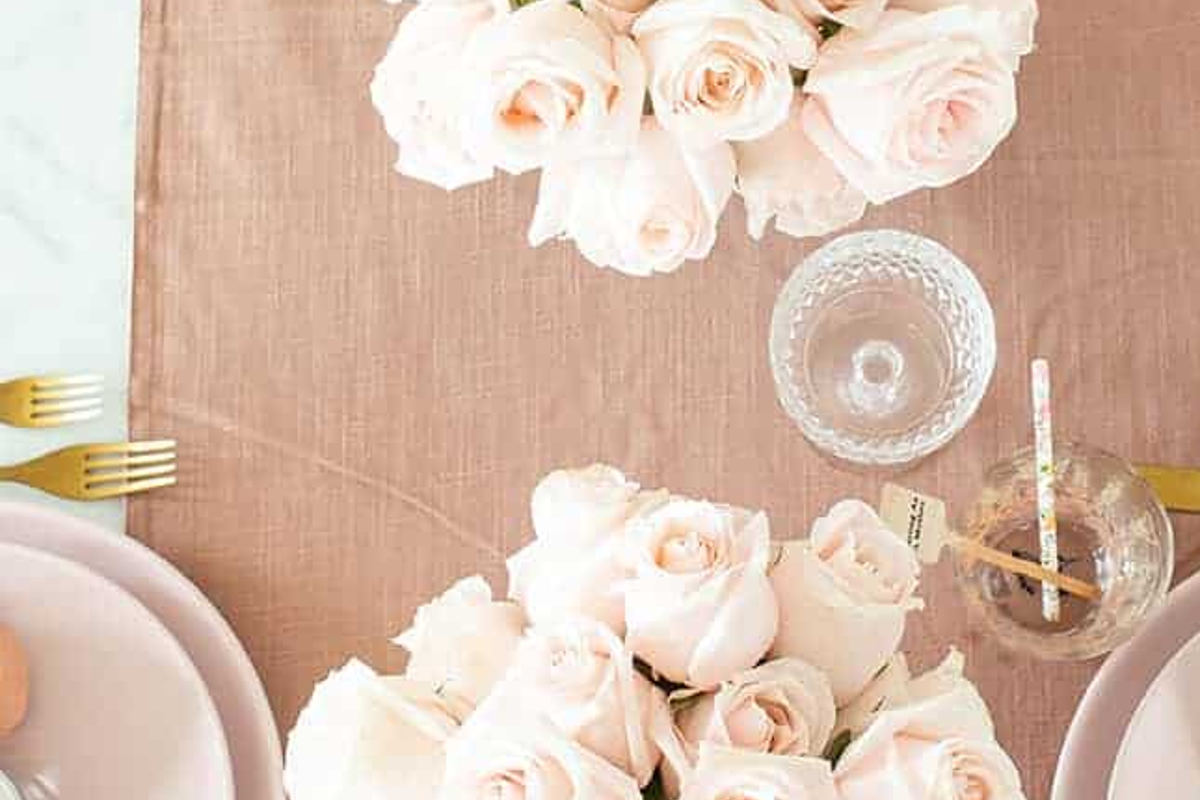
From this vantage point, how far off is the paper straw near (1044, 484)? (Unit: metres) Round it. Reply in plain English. The depth is 1.4 m.
